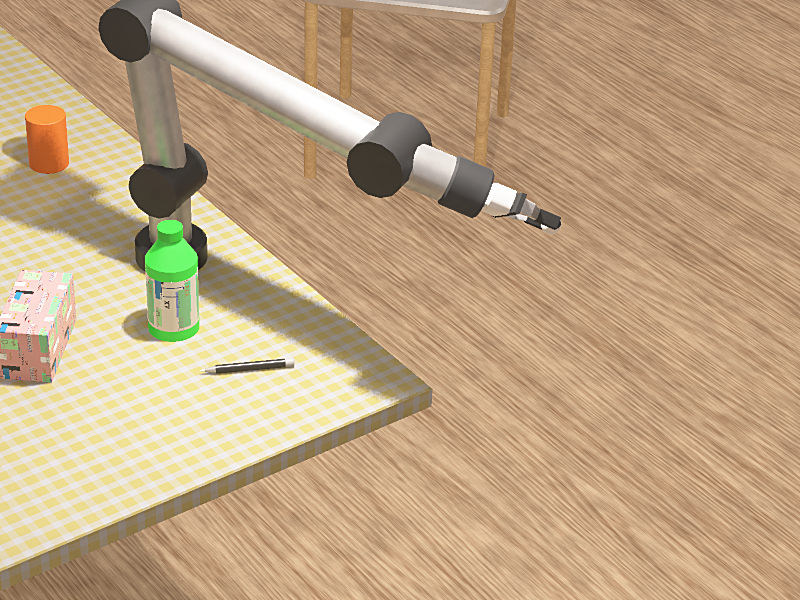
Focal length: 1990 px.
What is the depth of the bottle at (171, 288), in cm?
251.6
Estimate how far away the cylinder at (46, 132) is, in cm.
275.1
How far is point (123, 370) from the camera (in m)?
2.354
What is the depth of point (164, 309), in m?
2.378
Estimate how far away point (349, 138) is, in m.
2.214
